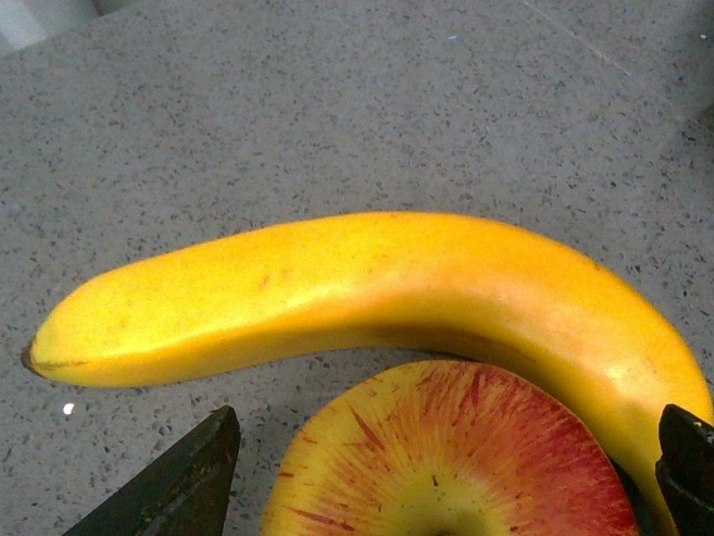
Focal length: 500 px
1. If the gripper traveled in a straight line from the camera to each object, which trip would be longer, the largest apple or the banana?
The banana
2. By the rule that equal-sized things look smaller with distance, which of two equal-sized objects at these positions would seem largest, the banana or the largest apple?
The largest apple
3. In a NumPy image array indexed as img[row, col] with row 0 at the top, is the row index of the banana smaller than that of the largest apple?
Yes
